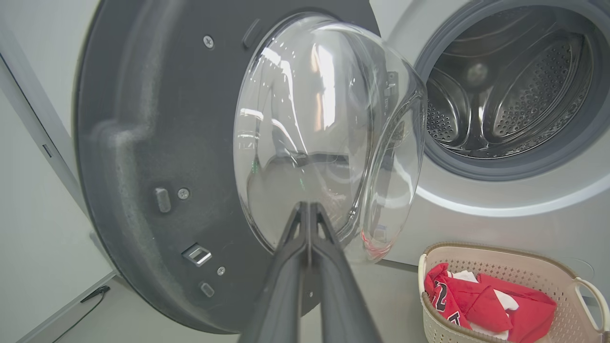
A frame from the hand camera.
Let me know the depth of pixel 533,319. A rough figure will do.
15 inches
If I'm looking through this camera, how far away is pixel 559,131? A rough figure will do.
14 inches
Find how much deeper pixel 403,282 is than pixel 529,132 in this image. A rough figure will do.
6 inches
